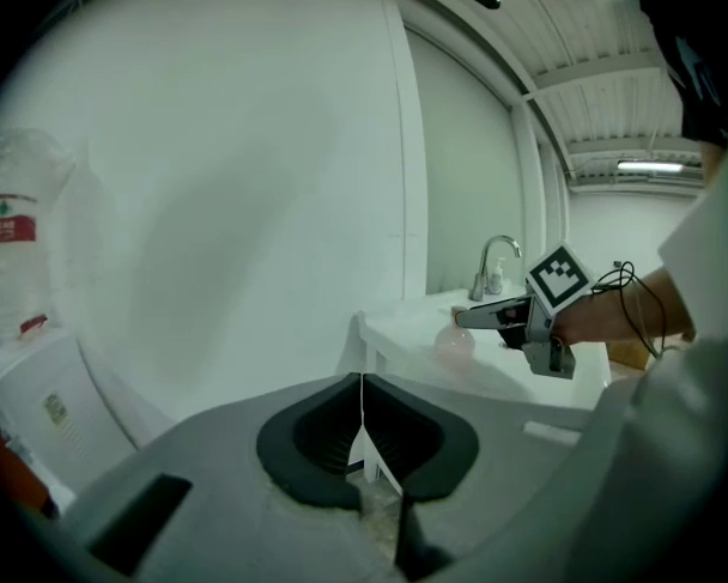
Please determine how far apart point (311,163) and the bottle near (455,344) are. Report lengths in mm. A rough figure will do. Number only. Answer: 484
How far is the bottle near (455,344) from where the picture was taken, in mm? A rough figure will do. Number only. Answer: 305
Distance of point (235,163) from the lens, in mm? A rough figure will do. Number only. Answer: 279
